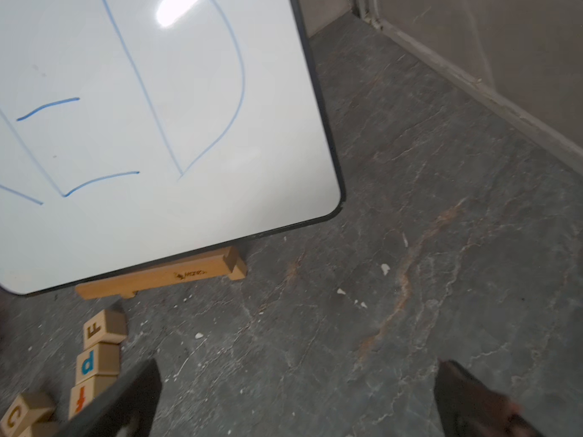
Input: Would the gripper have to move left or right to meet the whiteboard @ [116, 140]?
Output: Left
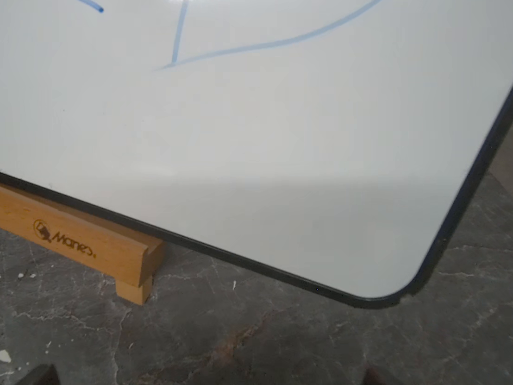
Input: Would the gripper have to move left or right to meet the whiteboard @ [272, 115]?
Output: Right
